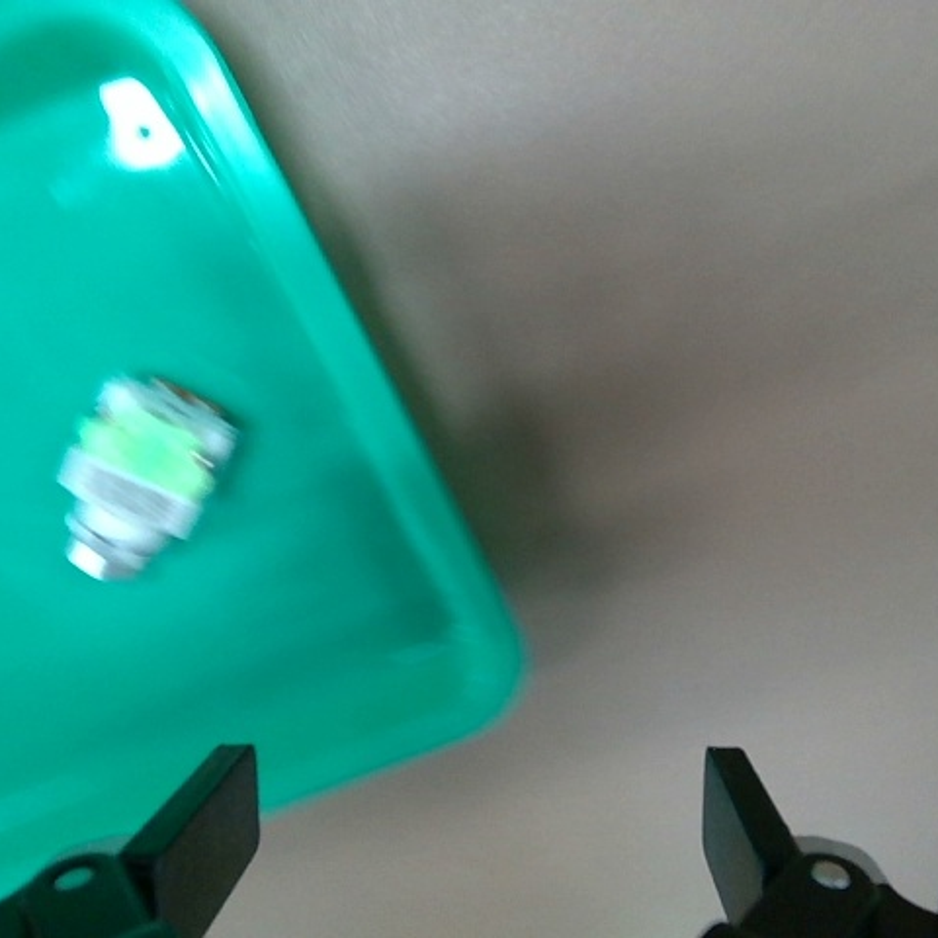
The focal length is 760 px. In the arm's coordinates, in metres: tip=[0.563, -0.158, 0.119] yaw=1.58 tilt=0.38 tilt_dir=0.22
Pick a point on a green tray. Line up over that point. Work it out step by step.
Green tray: pixel (102, 223)
Spot straight below the gripper: (473, 532)
Error right in the picture: about -0.106 m
Error up in the picture: about 0.100 m
Picture right, in the arm's axes = (cos(yaw), sin(yaw)) = (cos(1.58), sin(1.58)) = (-0.009, 1.000)
Picture up, in the arm's axes = (-sin(yaw), cos(yaw)) = (-1.000, -0.009)
Move = error right * picture right + error up * picture up = -0.106 * (-0.009, 1.000) + 0.100 * (-1.000, -0.009) = (-0.099, -0.107) m
Goal = tip + move = (0.563, -0.158) + (-0.099, -0.107) = (0.464, -0.265) m
Length of the move = sqrt((-0.099)^2 + (-0.107)^2) = 0.146 m
Lined up already (within 0.02 m)? 0.146 >= 0.02, so no
